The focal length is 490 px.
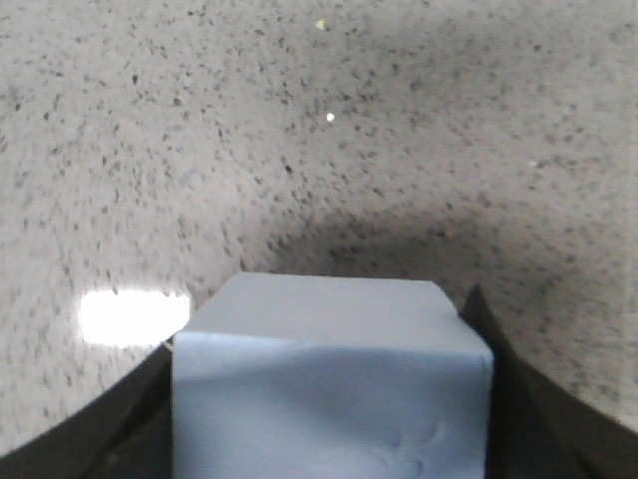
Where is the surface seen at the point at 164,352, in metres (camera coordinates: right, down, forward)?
(-0.031, 0.025, 0.100)

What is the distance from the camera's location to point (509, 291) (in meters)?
0.173

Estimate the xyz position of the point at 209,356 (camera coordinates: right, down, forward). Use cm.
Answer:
(-2.0, 2.4, 9.3)

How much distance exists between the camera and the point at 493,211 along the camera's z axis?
0.566 feet

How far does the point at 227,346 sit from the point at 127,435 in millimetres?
23

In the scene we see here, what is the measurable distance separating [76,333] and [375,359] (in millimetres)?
126

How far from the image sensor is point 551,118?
17.2cm

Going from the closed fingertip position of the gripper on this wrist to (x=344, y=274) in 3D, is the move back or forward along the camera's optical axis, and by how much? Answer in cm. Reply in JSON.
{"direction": "forward", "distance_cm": 5.6}

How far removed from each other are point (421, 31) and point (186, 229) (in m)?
0.107

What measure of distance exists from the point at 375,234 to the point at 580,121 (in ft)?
0.266

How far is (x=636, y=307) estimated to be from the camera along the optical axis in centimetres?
17.3

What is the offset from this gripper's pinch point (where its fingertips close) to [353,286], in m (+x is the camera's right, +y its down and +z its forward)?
(0.007, -0.017, 0.010)

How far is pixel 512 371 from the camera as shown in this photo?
88mm

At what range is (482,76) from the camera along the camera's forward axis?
17.2cm

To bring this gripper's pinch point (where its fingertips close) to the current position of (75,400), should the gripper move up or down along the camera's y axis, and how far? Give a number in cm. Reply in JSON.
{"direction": "down", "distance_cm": 2.9}

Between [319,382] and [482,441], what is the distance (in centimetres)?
3.3

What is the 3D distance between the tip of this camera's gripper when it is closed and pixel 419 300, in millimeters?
27

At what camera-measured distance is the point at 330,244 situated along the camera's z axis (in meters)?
0.172

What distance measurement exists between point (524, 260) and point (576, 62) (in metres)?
0.071

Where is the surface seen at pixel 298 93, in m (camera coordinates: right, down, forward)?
(-0.006, -0.047, 0.172)

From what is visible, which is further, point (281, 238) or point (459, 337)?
point (281, 238)

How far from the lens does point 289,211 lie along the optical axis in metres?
0.172

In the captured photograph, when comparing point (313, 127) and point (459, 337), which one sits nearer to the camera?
point (459, 337)

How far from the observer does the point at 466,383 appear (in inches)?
3.59
